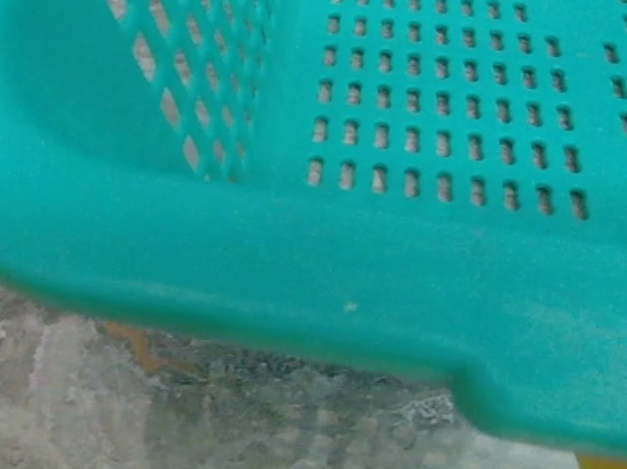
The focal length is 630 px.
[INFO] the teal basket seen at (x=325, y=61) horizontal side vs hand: Right.
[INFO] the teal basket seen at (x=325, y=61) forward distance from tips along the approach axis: 12.5cm.
